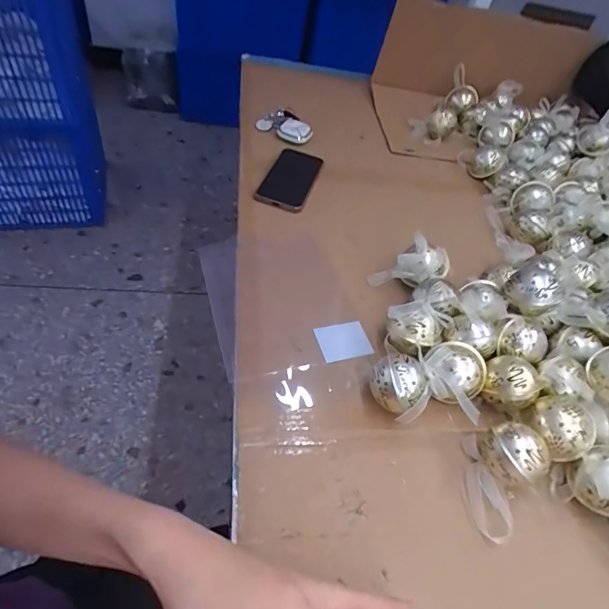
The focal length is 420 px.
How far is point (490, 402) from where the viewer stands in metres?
0.416

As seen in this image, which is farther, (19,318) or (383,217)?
(19,318)

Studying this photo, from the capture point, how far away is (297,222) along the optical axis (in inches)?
22.85

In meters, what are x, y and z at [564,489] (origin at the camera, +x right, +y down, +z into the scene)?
(0.237, 0.169, 0.380)

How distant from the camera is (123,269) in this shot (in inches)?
60.93

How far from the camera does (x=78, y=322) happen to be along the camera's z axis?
1.342m

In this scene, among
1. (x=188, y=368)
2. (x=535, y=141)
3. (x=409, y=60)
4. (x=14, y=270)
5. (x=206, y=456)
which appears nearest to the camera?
(x=535, y=141)

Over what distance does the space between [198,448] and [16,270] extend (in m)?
0.931

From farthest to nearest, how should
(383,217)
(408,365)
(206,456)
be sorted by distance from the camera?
1. (206,456)
2. (383,217)
3. (408,365)

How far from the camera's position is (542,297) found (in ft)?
1.448

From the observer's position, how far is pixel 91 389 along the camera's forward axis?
3.972 feet

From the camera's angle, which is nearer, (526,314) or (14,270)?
(526,314)

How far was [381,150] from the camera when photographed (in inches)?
30.01

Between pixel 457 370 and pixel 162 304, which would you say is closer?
pixel 457 370

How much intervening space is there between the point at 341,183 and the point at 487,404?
406 mm

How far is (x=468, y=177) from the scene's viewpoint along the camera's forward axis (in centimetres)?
76.0

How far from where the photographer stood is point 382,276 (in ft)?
1.698

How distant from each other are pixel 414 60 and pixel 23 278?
4.535 ft

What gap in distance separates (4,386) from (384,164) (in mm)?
1182

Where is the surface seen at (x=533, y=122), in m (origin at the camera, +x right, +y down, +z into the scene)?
(0.483, -0.386, 0.880)

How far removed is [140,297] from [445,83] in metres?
1.139

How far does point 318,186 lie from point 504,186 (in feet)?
1.041

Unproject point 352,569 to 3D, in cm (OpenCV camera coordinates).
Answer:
(3.7, 20.3, 32.0)
